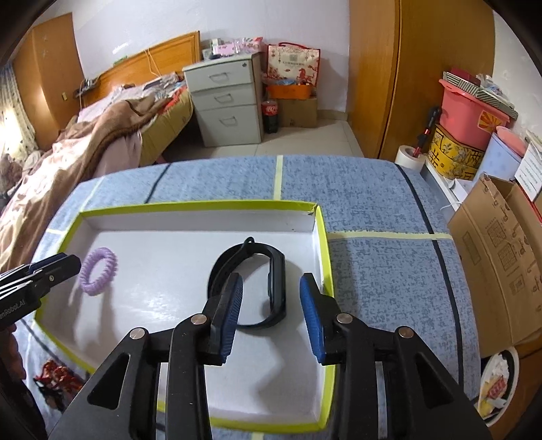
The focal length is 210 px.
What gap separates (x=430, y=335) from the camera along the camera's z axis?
10.4 cm

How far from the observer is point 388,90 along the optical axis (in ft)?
1.917

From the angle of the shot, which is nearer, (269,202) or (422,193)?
(269,202)

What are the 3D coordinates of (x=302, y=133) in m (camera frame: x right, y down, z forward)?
(0.221, -0.636, 1.293)

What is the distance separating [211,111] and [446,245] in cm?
125.1

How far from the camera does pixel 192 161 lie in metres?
0.254

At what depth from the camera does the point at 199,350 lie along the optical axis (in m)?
0.063

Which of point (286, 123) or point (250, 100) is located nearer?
point (250, 100)

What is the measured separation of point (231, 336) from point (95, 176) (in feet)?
2.305

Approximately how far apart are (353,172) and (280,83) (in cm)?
125.0

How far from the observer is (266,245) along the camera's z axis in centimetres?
14.6

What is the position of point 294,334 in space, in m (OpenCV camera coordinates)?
(0.016, 0.069, 0.123)

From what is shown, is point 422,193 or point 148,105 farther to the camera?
point 148,105

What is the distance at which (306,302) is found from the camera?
0.097m

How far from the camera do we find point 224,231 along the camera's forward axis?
0.577 feet

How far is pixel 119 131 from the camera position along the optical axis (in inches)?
22.54

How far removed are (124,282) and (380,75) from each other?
40.48 inches

